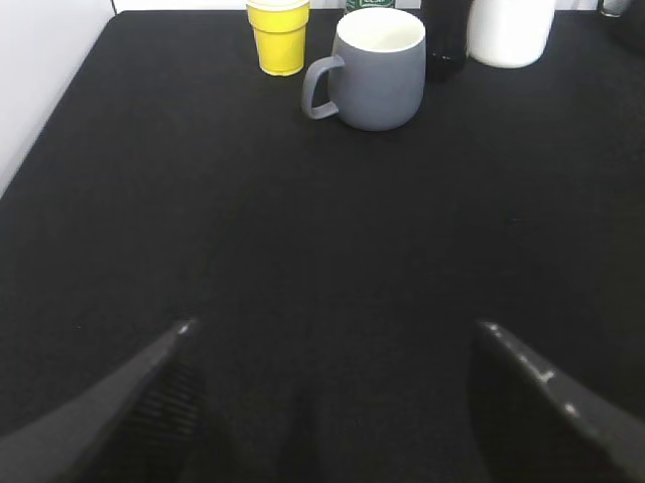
* **farther item, the spot at pixel 496,16 vs the spot at pixel 405,257:** the spot at pixel 496,16
* **farther from viewpoint the spot at pixel 91,32 vs the spot at pixel 344,334:** the spot at pixel 91,32
* **the spot at pixel 43,189 camera distance:** 40.6 cm
* **depth reading for the spot at pixel 339,48:** 41.8 cm
* **the spot at pixel 91,32 → the spot at pixel 496,16 length:** 44.9 cm
* **the spot at pixel 43,189 / the spot at pixel 339,48 distance:** 26.8 cm
* **the spot at pixel 349,335 z distance from camera:** 31.4 cm
